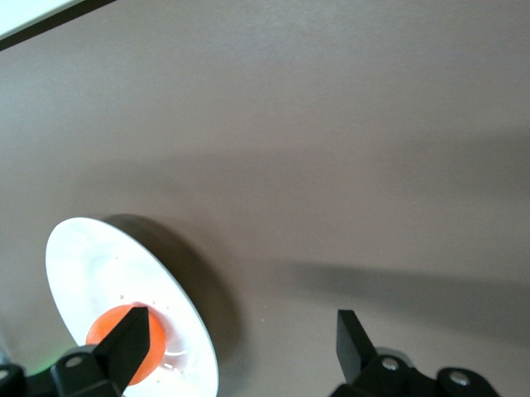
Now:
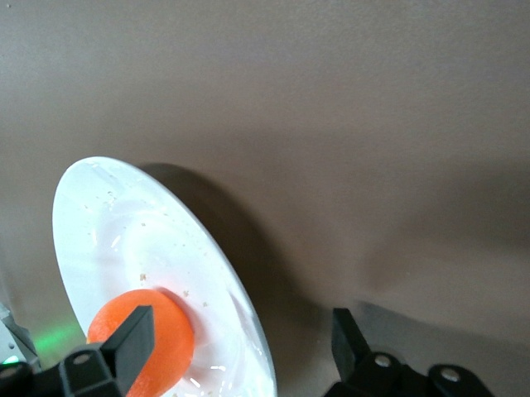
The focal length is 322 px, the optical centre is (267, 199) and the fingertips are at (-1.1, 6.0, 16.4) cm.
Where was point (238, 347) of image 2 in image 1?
[196, 334]
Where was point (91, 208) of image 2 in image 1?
[75, 252]
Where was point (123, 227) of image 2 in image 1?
[102, 262]
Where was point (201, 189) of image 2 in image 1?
[151, 229]
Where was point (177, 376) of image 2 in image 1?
[154, 365]
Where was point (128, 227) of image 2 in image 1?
[106, 261]
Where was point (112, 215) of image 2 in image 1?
[92, 254]
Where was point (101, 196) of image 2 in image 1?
[82, 243]
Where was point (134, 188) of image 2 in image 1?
[104, 235]
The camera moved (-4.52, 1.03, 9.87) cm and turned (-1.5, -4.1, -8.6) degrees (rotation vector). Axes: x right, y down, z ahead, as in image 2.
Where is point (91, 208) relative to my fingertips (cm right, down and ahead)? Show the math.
Same point in image 1: (75, 252)
Lens distortion: small, but the parallax is too slight for a reliable depth
Depth ≈ 22.6 cm
Right of the camera ≈ -12.5 cm
Down from the camera ≈ 0.6 cm
From the fingertips = (right, down, depth) - fingertips = (-12.5, 0.6, 22.6) - (-1.1, 6.0, 16.4) = (-11.4, -5.4, 6.2) cm
Is that point where the fingertips would close? no
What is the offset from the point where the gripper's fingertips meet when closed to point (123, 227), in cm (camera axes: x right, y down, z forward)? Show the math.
Same point in image 1: (102, 262)
Lens distortion: small
Corrected for the turn = (102, 262) rotated by (1.5, 4.1, 8.6) degrees = (124, 229)
Disparity in y = 229 - 227 = 2 px, too small to triangulate
Depth ≈ 22.6 cm
Right of the camera = (x - centre x) × depth / focal length = (123 - 267) × 22.6 / 322 = -10.1 cm
Down from the camera = (y - centre y) × depth / focal length = (227 - 199) × 22.6 / 322 = 2.0 cm
From the fingertips = (right, down, depth) - fingertips = (-10.1, 2.0, 22.6) - (-1.1, 6.0, 16.4) = (-9.0, -4.0, 6.2) cm
Is that point where the fingertips would close? no
